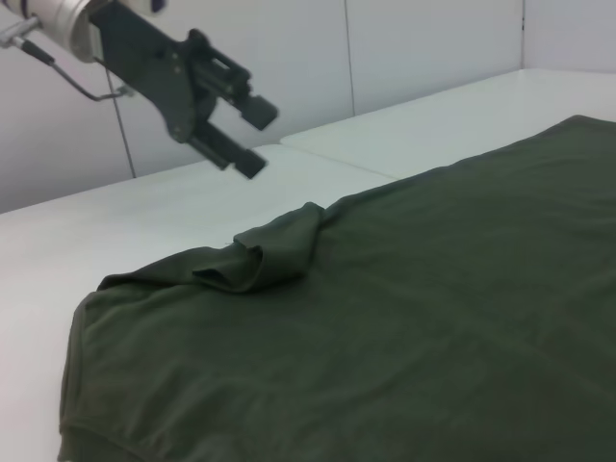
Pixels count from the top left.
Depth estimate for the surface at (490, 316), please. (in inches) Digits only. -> 15.6
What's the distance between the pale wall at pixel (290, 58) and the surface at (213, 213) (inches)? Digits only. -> 15.9
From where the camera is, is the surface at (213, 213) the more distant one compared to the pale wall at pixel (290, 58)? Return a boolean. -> False
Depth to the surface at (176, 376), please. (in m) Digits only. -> 0.371
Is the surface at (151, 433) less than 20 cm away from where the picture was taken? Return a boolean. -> False
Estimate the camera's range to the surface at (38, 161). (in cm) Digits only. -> 79.9
